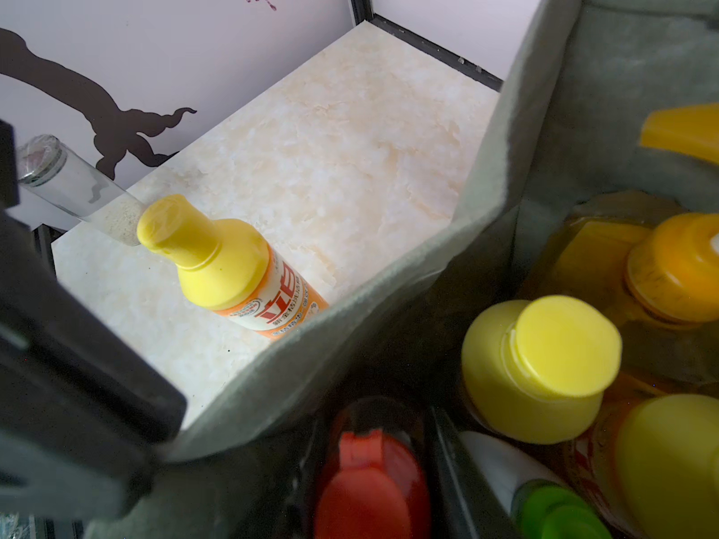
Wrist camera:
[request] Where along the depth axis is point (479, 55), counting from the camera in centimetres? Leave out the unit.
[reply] 48.0
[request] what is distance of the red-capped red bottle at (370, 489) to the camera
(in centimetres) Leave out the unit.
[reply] 7.0
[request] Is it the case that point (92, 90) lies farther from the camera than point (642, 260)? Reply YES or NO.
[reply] YES
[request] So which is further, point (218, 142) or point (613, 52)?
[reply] point (218, 142)
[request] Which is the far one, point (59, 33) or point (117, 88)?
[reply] point (117, 88)
